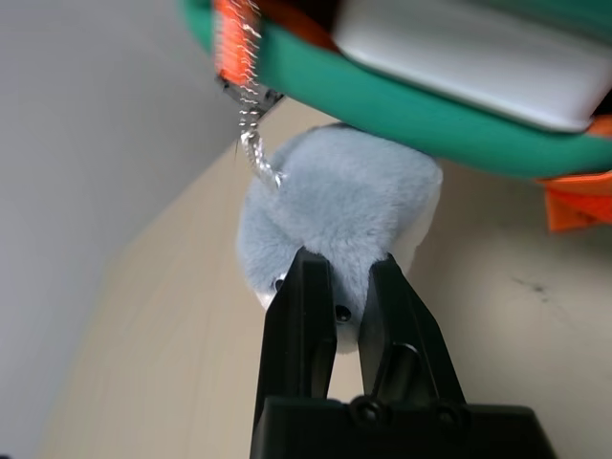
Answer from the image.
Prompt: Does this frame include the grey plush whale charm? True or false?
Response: true

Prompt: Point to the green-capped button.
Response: green-capped button not visible

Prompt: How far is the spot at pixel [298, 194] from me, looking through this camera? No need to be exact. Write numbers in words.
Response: thirteen centimetres

